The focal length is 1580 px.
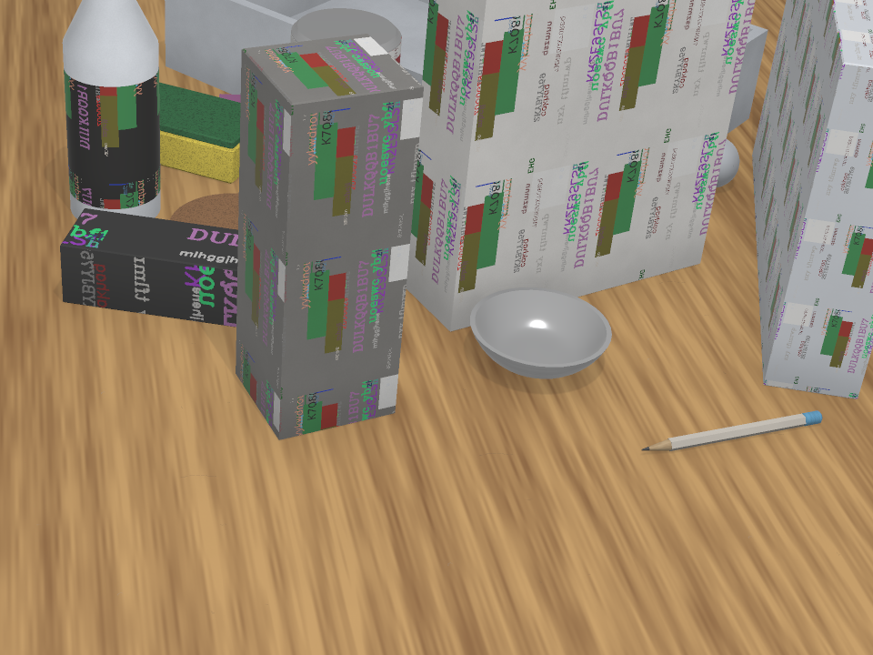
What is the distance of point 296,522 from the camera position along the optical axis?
2.633 ft

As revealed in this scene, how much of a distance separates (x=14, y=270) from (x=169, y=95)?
0.678 feet

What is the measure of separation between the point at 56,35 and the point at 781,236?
0.623 meters

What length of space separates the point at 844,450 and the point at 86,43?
50.9cm

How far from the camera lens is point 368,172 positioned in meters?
0.787

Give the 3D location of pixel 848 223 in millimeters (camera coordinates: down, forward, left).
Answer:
(-58, 874, -228)

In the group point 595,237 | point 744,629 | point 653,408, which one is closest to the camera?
point 744,629

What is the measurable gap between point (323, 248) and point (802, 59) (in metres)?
0.365

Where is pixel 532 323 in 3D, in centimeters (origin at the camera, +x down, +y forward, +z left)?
(-0.2, 96.2, -5.8)

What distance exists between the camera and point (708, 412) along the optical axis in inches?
35.92

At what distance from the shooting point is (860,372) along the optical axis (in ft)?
3.035

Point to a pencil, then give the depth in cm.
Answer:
[737, 431], 88.9 cm

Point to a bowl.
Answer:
(540,331)

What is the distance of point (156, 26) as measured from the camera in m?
1.295

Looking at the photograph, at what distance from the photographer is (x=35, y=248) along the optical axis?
99.7 centimetres

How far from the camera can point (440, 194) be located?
92.9 cm

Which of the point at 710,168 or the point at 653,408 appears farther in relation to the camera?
the point at 710,168

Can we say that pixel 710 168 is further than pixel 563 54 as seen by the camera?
Yes

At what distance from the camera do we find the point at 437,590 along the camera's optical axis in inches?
30.31
